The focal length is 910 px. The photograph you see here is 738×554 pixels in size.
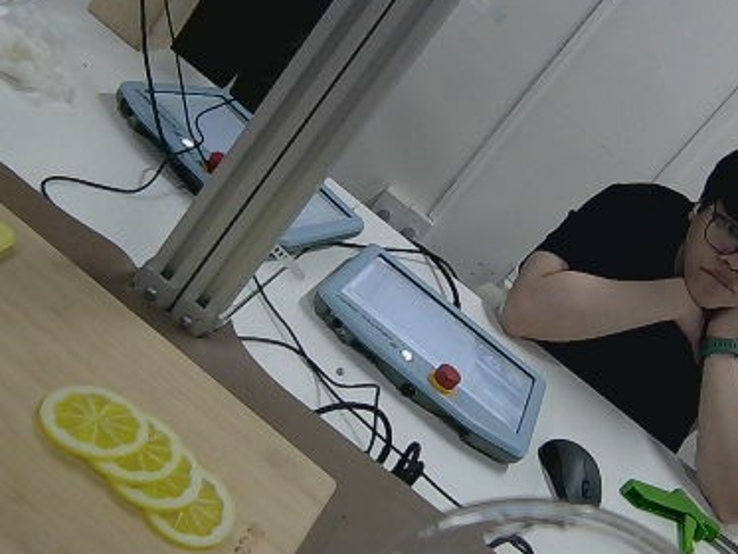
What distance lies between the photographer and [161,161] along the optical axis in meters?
1.09

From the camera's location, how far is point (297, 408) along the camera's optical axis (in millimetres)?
687

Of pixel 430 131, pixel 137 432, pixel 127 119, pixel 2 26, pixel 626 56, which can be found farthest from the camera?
pixel 430 131

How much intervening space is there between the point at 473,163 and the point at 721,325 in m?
1.30

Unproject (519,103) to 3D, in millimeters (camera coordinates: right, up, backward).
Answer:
(410, 474, -2461)

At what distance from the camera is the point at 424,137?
2565 mm

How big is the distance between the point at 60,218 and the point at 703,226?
939 millimetres

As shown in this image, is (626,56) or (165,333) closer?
(165,333)

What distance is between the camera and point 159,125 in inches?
42.57

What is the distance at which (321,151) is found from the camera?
1.983 feet

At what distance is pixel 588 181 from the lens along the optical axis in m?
2.49

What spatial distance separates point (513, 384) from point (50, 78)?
648 mm

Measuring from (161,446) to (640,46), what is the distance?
6.925ft

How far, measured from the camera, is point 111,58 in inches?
48.38

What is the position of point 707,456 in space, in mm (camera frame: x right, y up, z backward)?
(480, -255, -1277)

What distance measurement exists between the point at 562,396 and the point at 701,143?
4.483ft

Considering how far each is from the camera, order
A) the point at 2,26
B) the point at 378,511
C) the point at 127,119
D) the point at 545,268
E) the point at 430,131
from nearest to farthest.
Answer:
the point at 378,511
the point at 2,26
the point at 127,119
the point at 545,268
the point at 430,131

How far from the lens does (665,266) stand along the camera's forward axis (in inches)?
53.58

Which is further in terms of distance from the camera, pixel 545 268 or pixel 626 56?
pixel 626 56

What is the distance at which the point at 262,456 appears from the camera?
0.60 meters

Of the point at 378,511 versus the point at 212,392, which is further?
the point at 378,511

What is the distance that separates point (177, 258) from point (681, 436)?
3.309ft

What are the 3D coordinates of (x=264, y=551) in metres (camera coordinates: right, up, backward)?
(-0.059, -0.156, -0.536)
